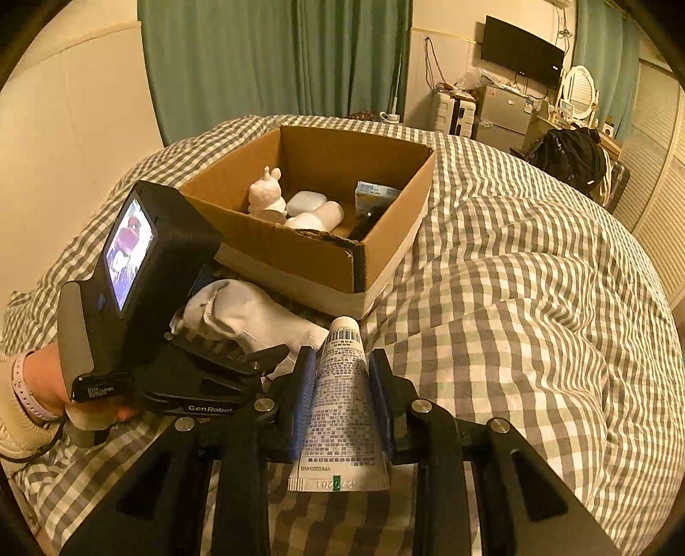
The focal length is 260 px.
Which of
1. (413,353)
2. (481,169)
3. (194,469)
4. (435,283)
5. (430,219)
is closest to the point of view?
(194,469)

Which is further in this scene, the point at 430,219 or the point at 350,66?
the point at 350,66

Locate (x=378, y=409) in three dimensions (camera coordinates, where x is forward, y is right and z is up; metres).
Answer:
(0.088, 0.013, -0.044)

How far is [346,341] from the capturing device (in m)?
0.13

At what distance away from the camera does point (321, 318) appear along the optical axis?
24.6cm

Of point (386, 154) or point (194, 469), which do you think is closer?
point (194, 469)

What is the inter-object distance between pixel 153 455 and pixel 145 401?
7.0 cm

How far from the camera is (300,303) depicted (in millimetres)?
243

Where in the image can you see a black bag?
(570, 158)

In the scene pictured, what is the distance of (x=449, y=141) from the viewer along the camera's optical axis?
0.45m

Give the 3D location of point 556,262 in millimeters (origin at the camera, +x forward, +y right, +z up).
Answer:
(226, 243, 28)

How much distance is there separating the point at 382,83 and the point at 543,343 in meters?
2.40

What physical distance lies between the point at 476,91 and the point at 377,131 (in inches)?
65.96

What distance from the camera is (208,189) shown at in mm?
263

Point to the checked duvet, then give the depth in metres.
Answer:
(514, 300), 0.176 metres

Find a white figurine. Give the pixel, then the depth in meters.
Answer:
(266, 195), 0.306 meters

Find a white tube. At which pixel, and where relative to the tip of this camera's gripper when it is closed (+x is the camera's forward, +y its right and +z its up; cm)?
(343,394), offset (-2.9, -0.1, -0.7)

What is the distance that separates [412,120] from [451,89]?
1.655 feet

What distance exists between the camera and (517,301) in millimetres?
176

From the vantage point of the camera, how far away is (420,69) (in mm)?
1501

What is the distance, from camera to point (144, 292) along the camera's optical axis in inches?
3.29
